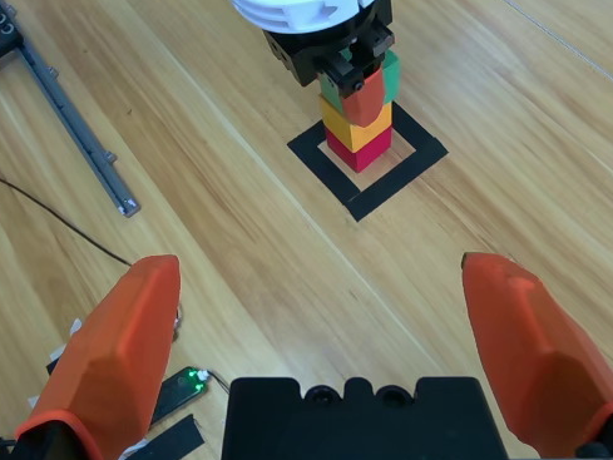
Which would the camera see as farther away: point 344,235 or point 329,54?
point 344,235
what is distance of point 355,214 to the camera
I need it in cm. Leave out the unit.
42.2
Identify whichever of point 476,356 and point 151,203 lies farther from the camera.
point 151,203
